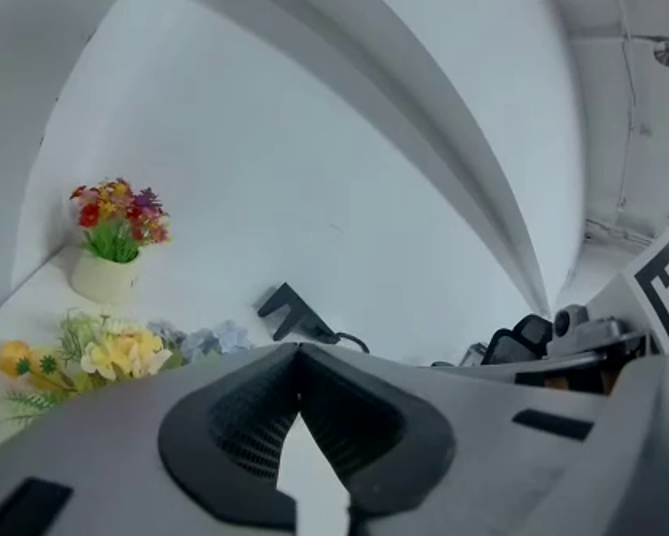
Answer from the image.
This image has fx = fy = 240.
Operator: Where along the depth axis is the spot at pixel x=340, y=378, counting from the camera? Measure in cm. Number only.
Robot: 9.5
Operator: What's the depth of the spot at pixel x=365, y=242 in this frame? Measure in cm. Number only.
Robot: 71.6
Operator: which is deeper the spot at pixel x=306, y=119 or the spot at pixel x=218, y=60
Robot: spot at pixel x=306, y=119
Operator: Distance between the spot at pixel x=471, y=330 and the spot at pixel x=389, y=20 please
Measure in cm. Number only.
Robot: 170.9
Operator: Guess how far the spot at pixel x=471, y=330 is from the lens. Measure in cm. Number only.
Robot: 155.0
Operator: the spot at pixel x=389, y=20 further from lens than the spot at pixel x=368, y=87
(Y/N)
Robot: N
